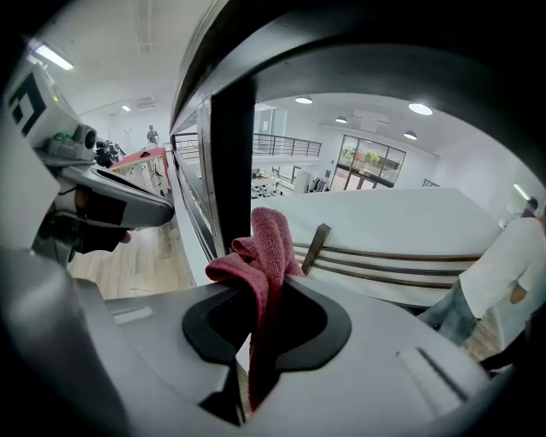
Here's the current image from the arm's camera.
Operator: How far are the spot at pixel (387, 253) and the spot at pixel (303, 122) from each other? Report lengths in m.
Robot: 6.16 m
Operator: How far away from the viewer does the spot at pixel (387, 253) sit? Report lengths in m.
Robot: 1.02 m
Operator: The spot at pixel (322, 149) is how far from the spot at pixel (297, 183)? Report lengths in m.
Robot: 2.50 m
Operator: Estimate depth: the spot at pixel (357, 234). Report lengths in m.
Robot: 1.27 m
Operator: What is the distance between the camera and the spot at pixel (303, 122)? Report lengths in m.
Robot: 5.07 m
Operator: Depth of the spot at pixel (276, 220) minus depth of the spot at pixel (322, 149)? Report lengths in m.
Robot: -6.55 m
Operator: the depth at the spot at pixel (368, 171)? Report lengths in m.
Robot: 5.21 m
